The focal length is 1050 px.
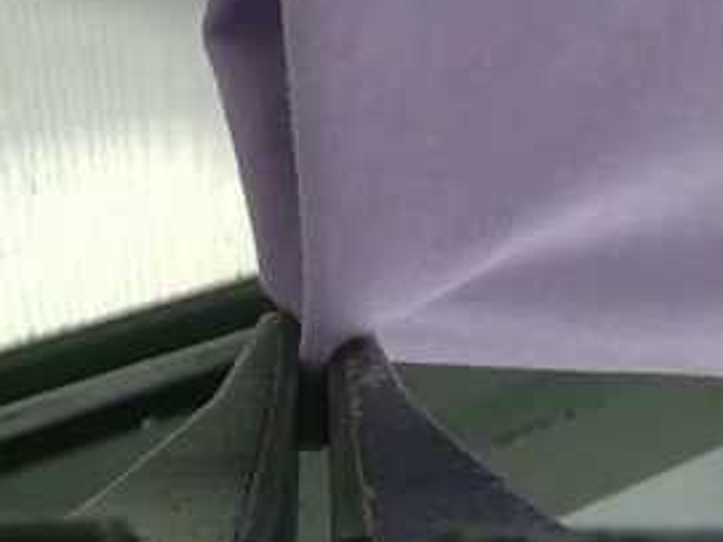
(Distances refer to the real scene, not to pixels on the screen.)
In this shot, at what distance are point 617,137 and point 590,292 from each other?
0.029m

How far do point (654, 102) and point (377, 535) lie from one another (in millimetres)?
143

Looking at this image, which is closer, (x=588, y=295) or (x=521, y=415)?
(x=588, y=295)

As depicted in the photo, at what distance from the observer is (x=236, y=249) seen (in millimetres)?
245

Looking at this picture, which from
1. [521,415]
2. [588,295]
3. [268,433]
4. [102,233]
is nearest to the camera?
[268,433]

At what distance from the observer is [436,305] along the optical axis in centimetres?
16.1

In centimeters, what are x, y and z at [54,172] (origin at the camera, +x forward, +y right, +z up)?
(20.7, -6.2, 2.0)

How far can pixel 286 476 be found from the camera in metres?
0.094

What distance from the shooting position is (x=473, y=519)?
7.8 cm

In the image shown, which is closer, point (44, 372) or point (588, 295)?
point (588, 295)

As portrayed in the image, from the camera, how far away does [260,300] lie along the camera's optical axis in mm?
260

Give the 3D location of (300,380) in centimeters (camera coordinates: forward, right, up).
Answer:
(12.9, -0.8, -1.3)

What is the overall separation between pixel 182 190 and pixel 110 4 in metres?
0.049

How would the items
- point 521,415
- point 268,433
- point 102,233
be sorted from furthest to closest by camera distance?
1. point 521,415
2. point 102,233
3. point 268,433

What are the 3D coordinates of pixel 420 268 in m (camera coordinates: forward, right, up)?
(0.158, 0.008, 0.000)

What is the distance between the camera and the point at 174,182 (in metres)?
0.223

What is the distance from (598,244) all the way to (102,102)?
98 millimetres

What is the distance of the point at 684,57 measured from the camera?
20.0cm

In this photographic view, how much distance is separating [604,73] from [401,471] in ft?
0.393

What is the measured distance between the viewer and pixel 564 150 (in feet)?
0.603

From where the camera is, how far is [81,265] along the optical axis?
22.6 cm
